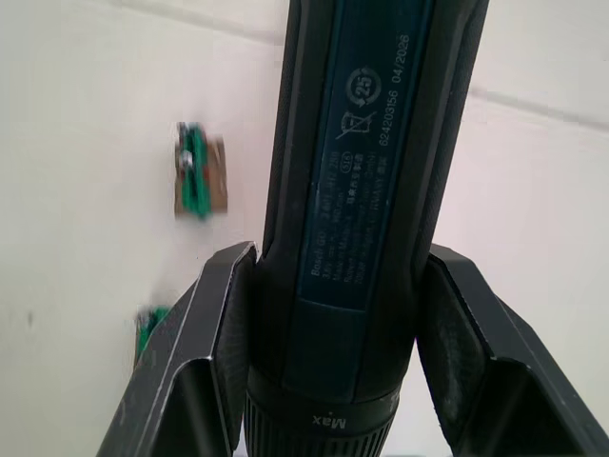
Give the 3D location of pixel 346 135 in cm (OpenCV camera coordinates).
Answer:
(0.7, -1.5, 6.5)

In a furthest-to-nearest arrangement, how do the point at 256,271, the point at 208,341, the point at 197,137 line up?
the point at 197,137, the point at 256,271, the point at 208,341

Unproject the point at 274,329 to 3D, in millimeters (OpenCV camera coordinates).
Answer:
(-6, 22, 77)

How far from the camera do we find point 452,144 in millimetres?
69

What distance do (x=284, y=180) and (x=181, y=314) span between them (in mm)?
31

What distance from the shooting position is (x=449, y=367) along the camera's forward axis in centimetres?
6.9

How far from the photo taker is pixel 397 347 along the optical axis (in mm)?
78

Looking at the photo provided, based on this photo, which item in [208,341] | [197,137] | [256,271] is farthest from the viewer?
[197,137]

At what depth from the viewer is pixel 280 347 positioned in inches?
3.03

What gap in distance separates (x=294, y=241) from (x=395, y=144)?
2.6 centimetres

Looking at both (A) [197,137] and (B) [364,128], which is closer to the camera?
(B) [364,128]

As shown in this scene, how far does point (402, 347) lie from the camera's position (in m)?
0.08

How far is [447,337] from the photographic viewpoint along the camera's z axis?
0.07 m

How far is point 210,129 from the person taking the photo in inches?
8.60

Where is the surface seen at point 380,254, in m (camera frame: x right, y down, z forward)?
(0.014, 0.005, 0.069)

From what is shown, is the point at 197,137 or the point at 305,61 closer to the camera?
the point at 305,61

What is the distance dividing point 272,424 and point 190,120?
18.4cm

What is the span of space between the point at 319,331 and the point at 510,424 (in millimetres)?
35

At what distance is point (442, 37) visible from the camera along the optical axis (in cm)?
6.2

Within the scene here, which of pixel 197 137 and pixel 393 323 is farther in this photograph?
pixel 197 137

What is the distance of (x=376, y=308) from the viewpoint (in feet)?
0.24
